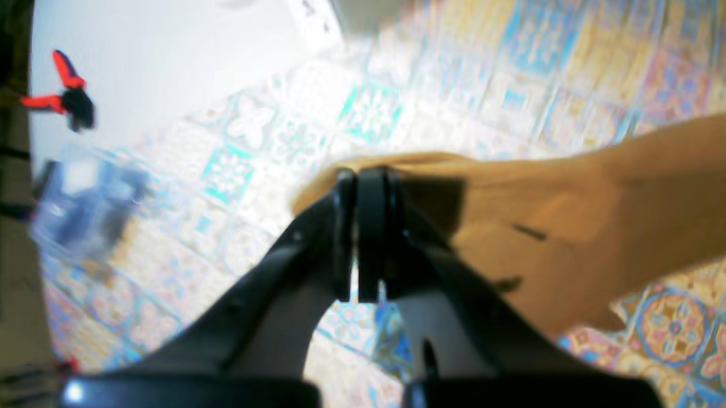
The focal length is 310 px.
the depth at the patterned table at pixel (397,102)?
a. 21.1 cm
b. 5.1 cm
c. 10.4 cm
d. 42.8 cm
d
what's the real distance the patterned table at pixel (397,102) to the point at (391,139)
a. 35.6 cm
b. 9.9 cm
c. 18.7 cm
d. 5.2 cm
d
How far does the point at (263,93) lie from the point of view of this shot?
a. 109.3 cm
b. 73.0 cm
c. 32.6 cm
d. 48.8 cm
d
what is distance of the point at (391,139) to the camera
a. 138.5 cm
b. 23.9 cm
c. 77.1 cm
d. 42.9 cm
d
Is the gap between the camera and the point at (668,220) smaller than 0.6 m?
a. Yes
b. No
a
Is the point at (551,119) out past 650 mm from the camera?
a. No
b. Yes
a
